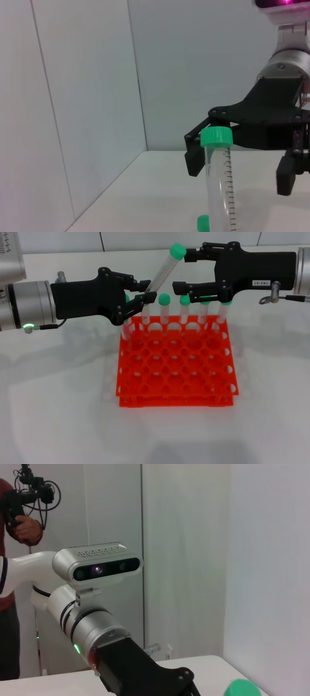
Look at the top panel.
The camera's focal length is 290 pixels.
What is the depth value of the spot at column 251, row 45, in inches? It's 28.0 in away.
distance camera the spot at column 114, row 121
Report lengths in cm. Depth: 69.4 cm.
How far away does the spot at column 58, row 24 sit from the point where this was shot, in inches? Estimated at 19.9 in.
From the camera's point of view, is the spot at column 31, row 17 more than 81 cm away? no
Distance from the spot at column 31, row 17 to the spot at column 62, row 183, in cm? About 27.6 cm apart.
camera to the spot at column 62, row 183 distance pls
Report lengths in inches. About 20.2 in.
